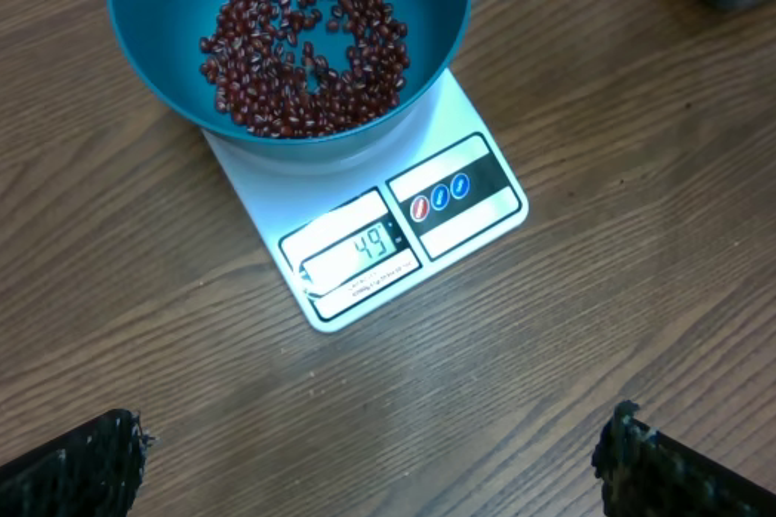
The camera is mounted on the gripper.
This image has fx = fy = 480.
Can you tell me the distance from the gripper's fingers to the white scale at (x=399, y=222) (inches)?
From the fingertips, the distance to the white scale comes to 8.0 inches.
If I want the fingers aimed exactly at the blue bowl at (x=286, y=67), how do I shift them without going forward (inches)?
To line the gripper up with the blue bowl, it should move 2.1 inches left and 2.1 inches up.
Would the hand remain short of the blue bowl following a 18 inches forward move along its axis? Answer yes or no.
no
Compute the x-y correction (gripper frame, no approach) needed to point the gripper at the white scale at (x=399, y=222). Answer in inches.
To center the white scale at (x=399, y=222) on the tool axis, the gripper moves 0.5 inches right and 1.2 inches down.
